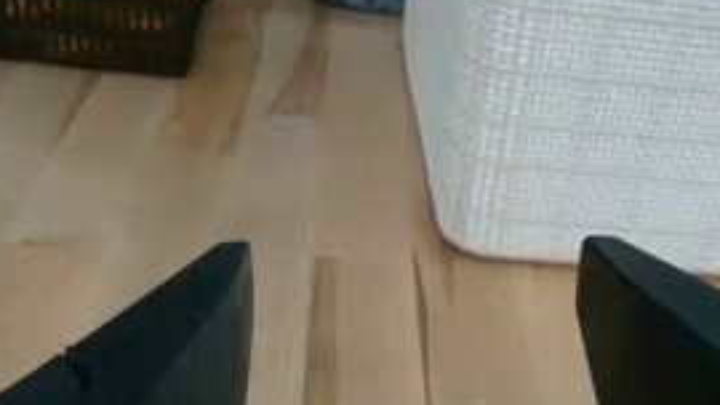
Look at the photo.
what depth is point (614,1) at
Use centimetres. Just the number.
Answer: 31.5
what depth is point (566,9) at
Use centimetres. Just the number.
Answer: 31.7
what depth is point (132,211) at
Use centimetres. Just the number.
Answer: 39.2
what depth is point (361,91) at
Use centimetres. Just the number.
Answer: 52.7
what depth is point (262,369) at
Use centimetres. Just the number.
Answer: 32.4
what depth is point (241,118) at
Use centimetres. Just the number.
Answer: 48.1
